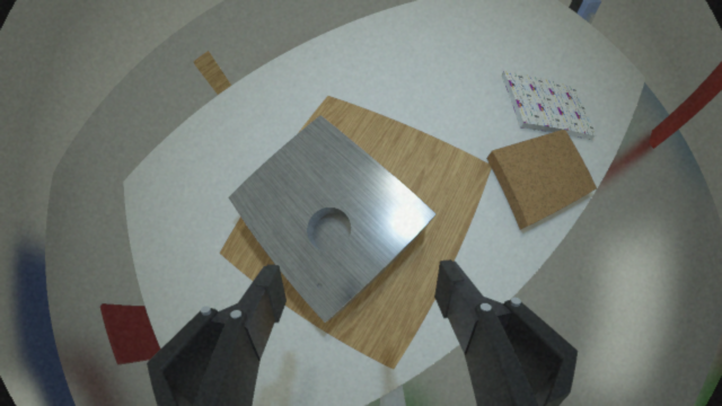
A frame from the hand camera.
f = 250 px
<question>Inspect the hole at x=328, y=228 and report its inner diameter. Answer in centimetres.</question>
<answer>5</answer>
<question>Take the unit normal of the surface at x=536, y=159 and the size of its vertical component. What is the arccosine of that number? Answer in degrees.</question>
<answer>0</answer>
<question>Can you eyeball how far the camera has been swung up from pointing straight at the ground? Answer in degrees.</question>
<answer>19</answer>
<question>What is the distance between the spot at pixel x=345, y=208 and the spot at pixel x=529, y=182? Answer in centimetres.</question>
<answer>30</answer>
